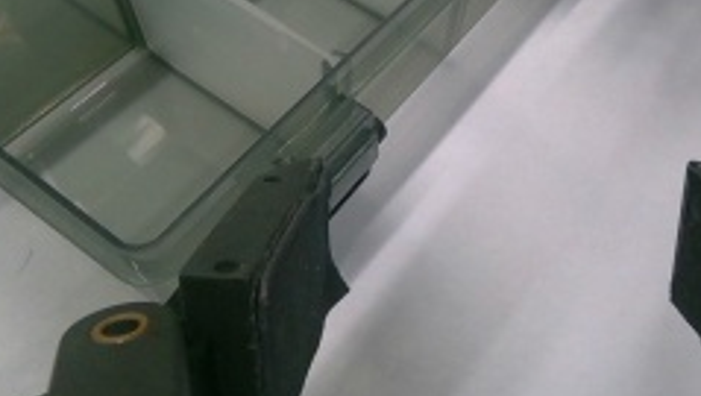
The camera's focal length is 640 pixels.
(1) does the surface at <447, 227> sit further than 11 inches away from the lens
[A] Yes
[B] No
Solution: B
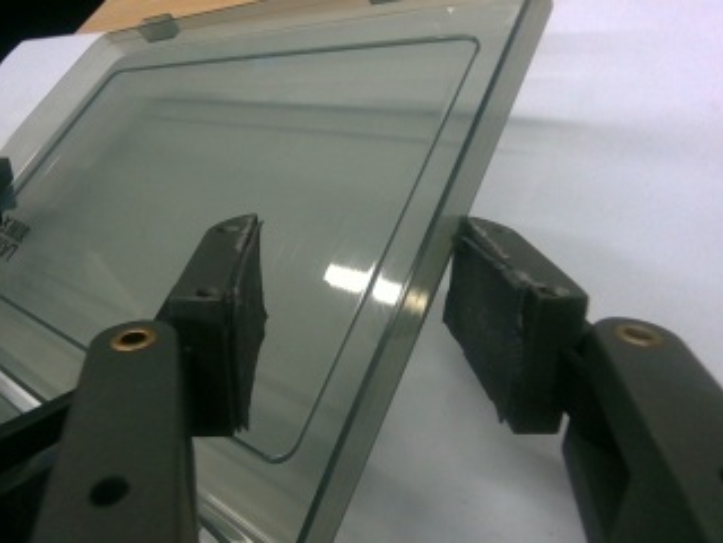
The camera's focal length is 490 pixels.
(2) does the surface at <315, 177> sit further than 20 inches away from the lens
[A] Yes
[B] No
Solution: B
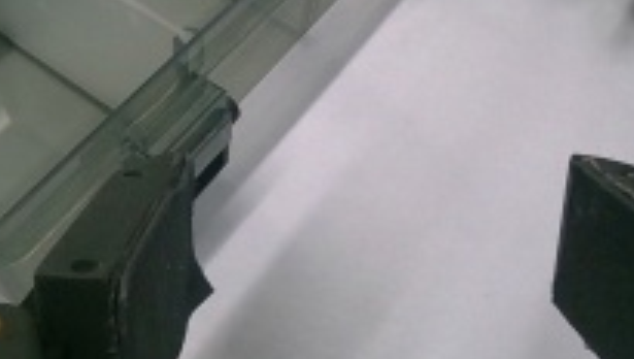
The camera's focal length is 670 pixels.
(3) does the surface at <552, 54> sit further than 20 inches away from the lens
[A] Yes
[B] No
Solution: B
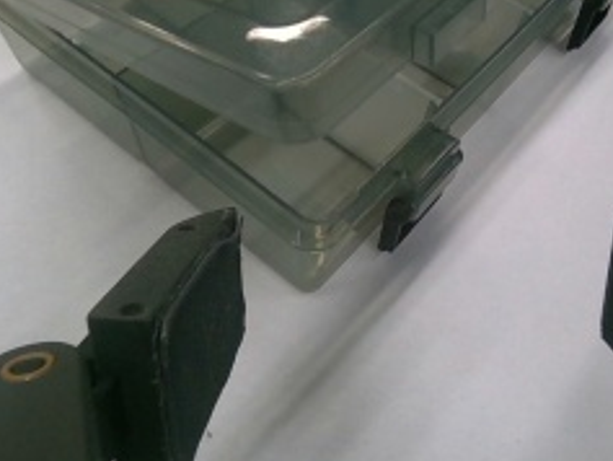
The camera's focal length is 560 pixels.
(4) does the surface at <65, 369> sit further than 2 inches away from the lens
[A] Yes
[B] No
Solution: A
